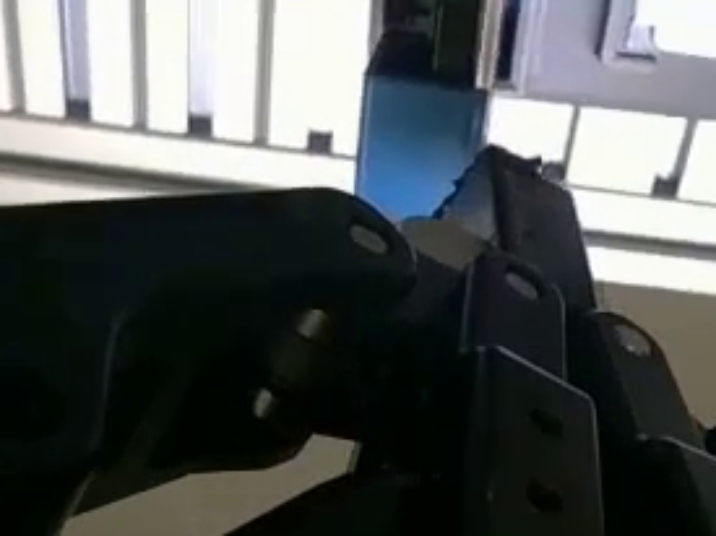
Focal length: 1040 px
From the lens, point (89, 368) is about 82 mm away.
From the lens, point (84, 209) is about 97 mm away.
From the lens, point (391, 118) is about 174 mm away.
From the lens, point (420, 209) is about 181 mm away.
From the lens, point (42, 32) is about 351 mm away.
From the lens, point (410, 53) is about 171 mm away.
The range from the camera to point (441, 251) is 135 mm.
